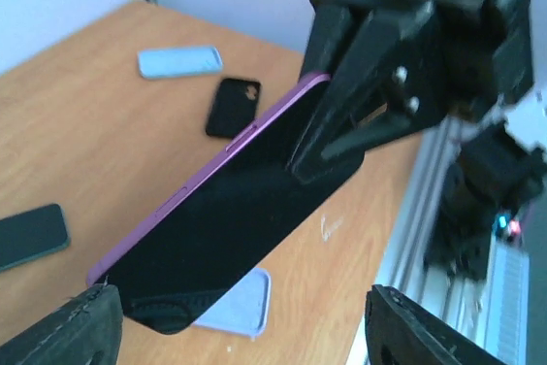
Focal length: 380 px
1. As seen by the hand camera, should the hand move up or down to line up on the purple case at (311, 80)?
Shift up.
2. Which side of the fingers is the purple case at (311, 80) on, and how far over?
Around 2.9cm right.
3. Along the approach direction, how far is the purple-edged phone at (241, 204) past the fingertips?
8.4cm or so.
